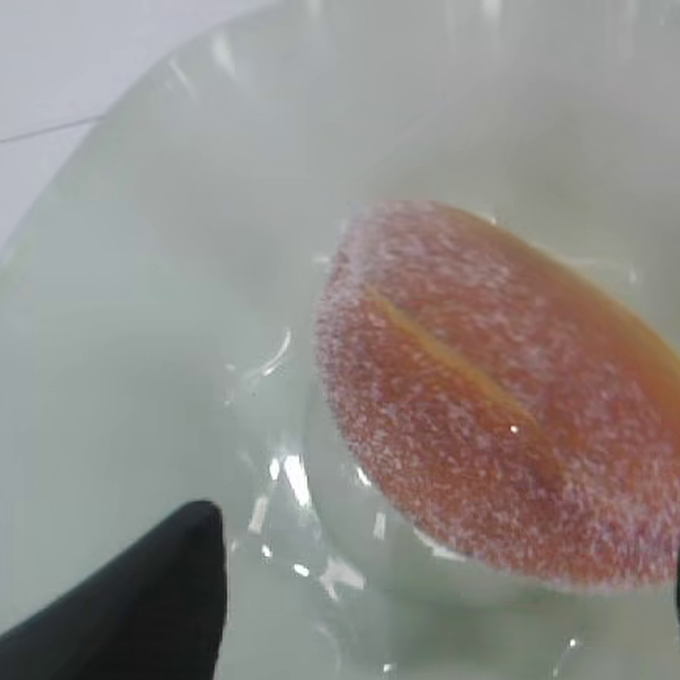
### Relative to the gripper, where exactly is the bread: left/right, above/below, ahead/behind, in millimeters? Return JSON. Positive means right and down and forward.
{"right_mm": 11, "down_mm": -10, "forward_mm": 32}

